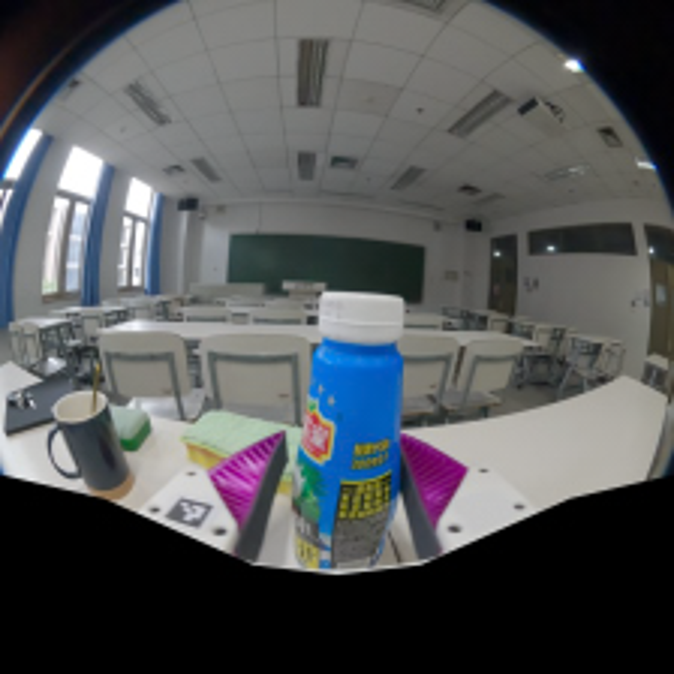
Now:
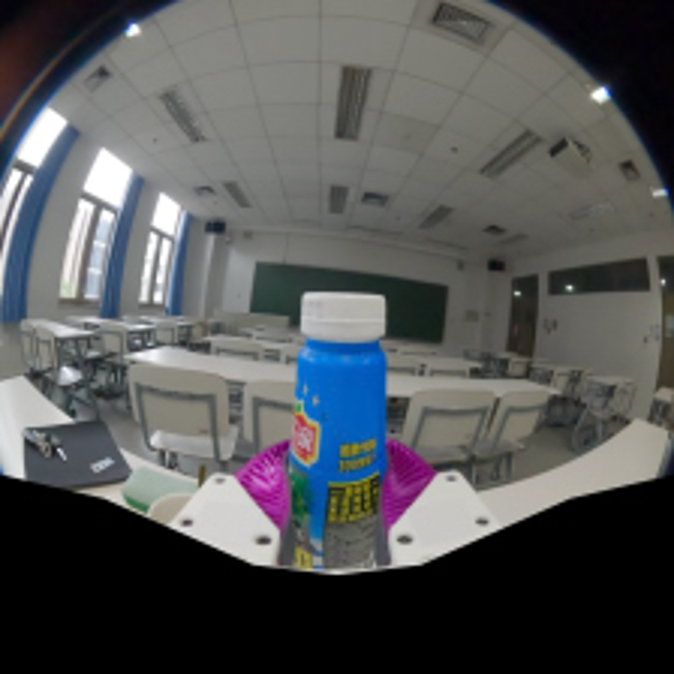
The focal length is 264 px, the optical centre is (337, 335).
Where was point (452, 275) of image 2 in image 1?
[429, 235]
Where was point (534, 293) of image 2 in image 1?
[513, 252]
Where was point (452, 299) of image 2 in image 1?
[430, 259]
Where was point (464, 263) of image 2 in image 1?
[441, 223]
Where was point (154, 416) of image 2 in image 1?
[123, 382]
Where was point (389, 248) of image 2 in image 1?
[363, 211]
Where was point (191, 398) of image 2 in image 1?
[152, 359]
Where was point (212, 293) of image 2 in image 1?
[188, 269]
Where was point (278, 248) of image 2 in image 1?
[251, 218]
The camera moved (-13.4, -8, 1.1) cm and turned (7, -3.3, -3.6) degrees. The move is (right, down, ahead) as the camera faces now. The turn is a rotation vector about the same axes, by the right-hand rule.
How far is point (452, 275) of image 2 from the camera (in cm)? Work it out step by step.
In image 1: (429, 235)
Lens distortion: too large to triangulate
Estimated depth ≈ 622.3 cm
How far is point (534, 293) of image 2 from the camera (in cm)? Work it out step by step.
In image 1: (513, 252)
Lens distortion: too large to triangulate
Estimated depth ≈ 482.3 cm
